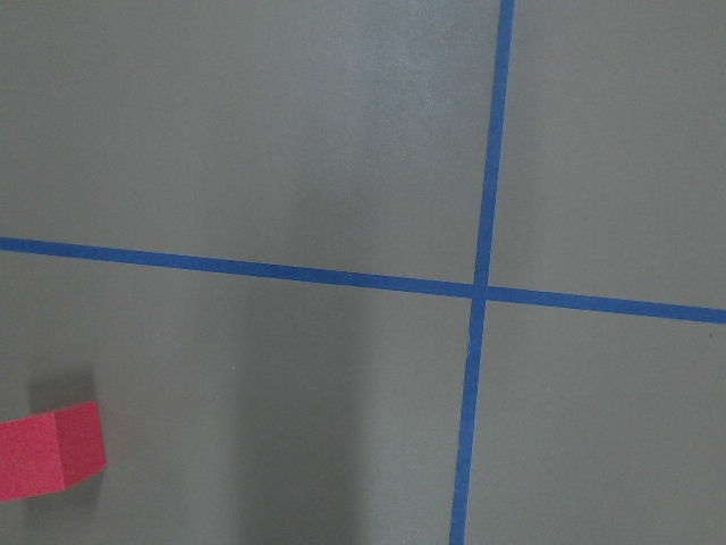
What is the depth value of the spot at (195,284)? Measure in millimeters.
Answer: 385 millimeters
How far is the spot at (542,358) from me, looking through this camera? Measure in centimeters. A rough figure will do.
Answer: 37 centimeters
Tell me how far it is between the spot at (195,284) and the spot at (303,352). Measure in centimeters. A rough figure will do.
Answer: 9 centimeters
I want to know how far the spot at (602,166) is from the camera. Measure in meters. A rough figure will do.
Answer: 0.37 meters
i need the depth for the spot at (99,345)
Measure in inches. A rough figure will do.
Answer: 15 inches
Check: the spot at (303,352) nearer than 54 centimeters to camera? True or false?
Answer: true
